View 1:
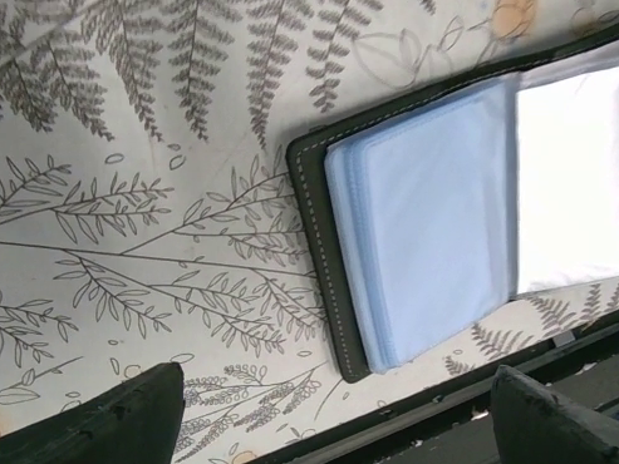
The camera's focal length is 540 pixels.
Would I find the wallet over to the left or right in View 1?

Right

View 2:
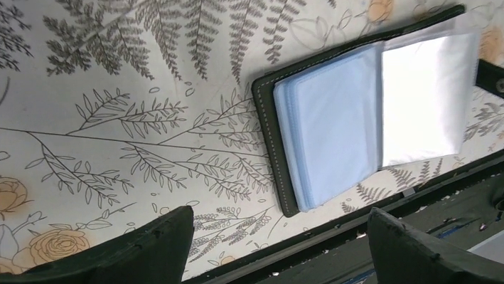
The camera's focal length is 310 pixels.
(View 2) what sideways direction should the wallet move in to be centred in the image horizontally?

Left

